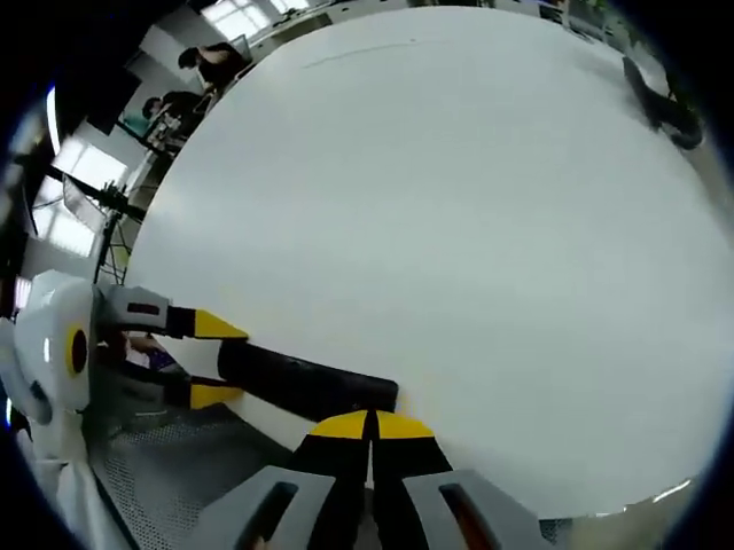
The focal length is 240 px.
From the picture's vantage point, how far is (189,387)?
0.134 metres

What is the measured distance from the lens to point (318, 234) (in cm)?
18.0

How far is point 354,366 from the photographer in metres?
0.146

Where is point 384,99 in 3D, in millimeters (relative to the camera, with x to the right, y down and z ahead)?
(18, -215, 200)

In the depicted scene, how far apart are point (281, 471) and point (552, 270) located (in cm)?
16.5

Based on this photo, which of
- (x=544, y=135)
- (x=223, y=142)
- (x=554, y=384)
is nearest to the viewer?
(x=554, y=384)

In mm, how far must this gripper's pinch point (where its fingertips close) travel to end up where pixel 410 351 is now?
28

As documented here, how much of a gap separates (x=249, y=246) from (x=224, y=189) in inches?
5.31

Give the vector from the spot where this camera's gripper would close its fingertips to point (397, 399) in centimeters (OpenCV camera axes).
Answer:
(0.6, 0.6, 0.5)

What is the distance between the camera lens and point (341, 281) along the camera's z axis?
0.163 metres

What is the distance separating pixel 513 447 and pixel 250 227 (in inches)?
10.92

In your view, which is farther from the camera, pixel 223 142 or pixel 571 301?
pixel 223 142

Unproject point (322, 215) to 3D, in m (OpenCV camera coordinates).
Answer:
(-0.036, -0.063, 0.183)

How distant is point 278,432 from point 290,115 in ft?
1.218

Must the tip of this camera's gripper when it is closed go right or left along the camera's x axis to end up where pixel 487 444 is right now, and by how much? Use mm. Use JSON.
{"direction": "right", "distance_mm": 57}

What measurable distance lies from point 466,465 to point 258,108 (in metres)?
0.556

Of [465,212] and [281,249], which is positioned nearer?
[465,212]

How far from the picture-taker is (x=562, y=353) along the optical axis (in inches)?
4.11

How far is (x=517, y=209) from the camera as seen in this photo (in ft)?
0.432

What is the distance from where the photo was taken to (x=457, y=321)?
0.132 meters

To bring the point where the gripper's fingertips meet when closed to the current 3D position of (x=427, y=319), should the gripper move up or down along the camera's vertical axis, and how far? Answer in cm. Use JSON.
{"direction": "up", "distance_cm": 4.1}

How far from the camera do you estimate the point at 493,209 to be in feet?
0.452

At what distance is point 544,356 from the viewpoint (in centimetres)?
10.9

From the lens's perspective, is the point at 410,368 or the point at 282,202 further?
the point at 282,202

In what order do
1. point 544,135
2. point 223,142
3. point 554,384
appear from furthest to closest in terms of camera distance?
point 223,142
point 544,135
point 554,384

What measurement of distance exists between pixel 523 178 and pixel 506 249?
63 millimetres

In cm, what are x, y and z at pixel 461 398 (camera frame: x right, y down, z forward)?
(5.2, 5.8, 12.1)
